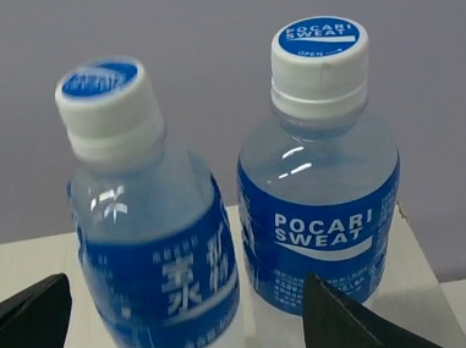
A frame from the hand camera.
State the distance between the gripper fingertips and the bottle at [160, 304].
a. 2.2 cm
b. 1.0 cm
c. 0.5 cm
a
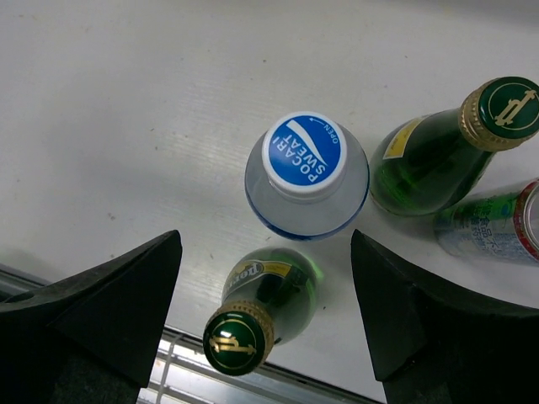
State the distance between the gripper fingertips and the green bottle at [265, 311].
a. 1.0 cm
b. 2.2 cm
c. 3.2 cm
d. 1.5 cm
c
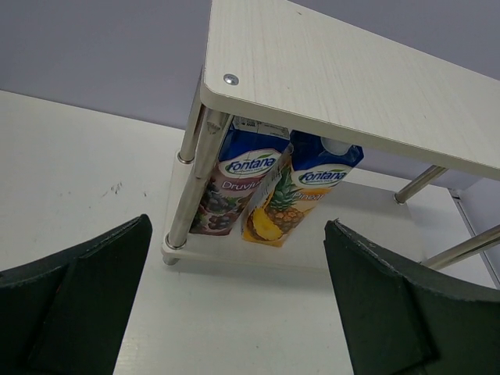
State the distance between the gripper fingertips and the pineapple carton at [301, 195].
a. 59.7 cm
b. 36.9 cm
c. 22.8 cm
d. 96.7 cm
c
